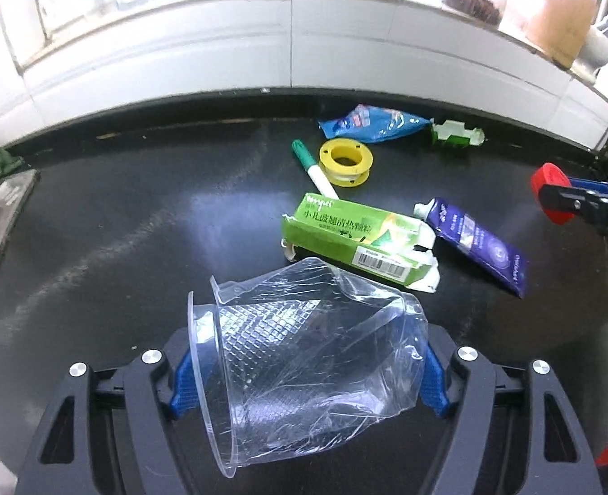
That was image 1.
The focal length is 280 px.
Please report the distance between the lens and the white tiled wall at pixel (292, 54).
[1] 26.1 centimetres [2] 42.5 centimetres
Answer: 1
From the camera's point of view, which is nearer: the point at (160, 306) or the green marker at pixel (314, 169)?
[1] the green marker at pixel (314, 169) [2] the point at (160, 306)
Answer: 2
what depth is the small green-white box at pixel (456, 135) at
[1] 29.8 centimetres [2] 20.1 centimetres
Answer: 1
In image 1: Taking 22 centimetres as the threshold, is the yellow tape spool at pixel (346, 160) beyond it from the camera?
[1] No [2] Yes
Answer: 2
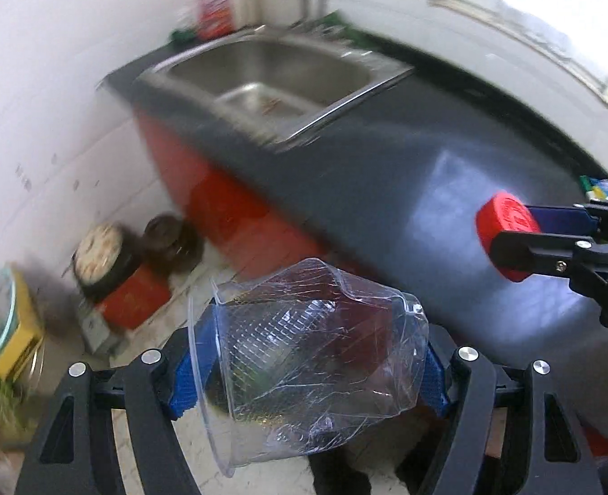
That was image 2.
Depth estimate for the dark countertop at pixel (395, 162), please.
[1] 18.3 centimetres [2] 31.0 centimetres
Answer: 2
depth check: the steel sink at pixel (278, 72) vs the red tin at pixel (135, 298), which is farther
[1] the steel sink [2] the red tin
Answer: 2
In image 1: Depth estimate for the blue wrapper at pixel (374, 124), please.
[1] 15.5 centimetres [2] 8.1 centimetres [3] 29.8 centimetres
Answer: 3
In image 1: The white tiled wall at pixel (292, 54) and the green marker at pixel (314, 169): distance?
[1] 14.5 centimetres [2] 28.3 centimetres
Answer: 1
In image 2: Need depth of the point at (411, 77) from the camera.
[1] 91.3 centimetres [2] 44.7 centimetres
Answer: 2
